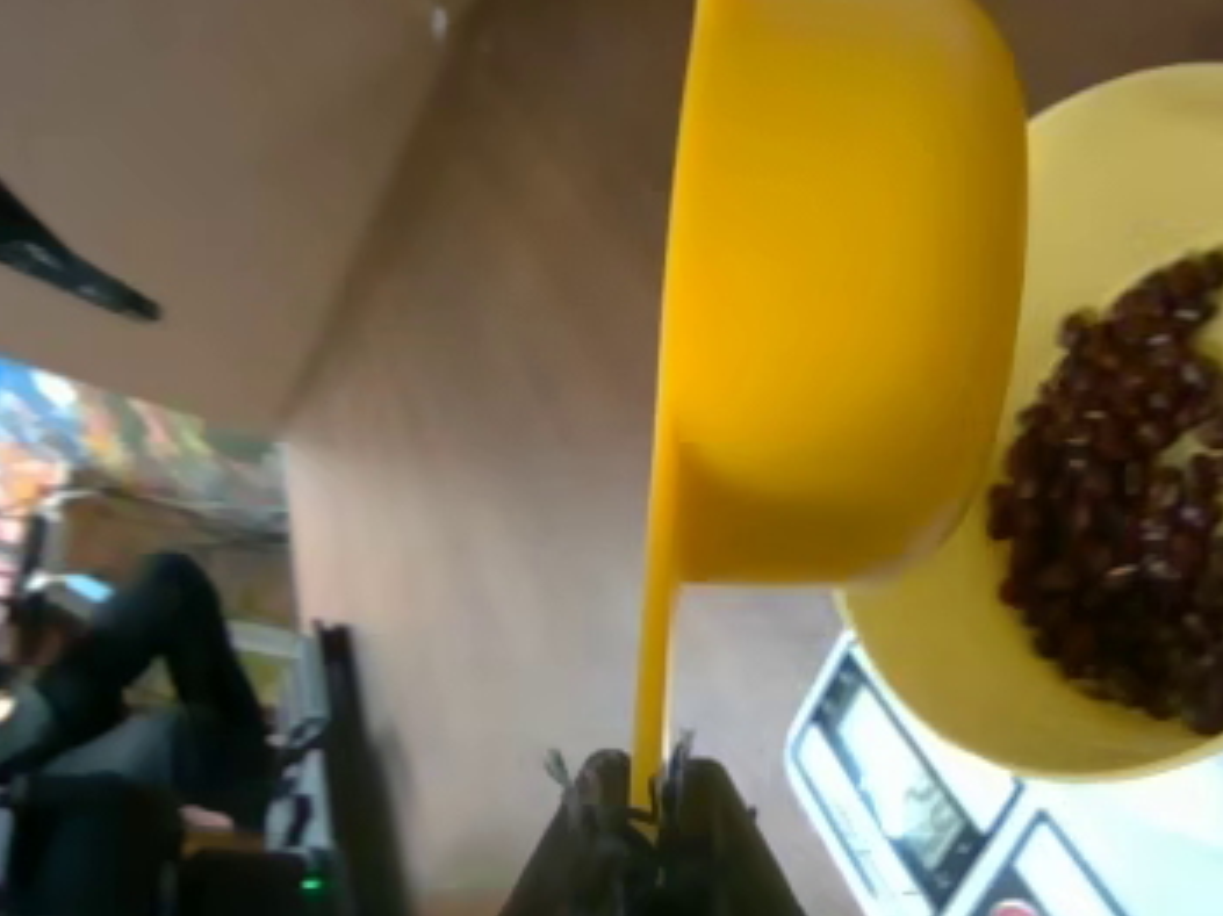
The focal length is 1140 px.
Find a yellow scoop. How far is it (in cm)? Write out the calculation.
Pixel: (844, 245)
Endpoints: (658, 373), (998, 407)
Size in the image = √((998 − 658)² + (407 − 373)²) = 342 px
Actual size ≈ 3.1 cm
Distance = focal length × actual size / size in the image = 1140 × 3.1 / 342 = 10.3 cm
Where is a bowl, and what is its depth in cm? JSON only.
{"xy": [1193, 158], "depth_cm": 20.2}
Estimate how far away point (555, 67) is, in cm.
68.8
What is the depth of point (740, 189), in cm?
9.6
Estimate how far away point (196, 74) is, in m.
0.854
